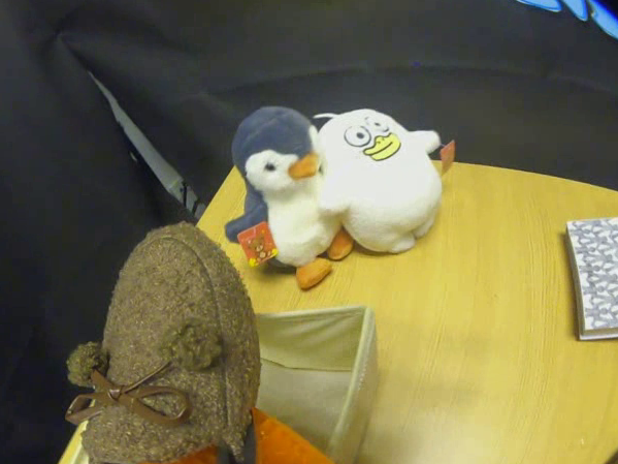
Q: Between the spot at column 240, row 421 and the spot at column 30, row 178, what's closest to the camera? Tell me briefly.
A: The spot at column 240, row 421 sits closer.
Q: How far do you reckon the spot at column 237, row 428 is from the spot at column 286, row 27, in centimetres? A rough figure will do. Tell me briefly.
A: Around 62 cm, point to point.
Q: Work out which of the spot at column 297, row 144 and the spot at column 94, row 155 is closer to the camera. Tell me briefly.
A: The spot at column 297, row 144 is closer to the camera.
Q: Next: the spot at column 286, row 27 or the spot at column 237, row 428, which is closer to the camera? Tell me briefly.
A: That's the spot at column 237, row 428.
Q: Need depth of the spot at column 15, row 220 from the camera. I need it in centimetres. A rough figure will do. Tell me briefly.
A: I'd say 54 cm.
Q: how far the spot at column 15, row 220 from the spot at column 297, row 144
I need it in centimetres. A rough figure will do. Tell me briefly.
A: 65 cm or so.
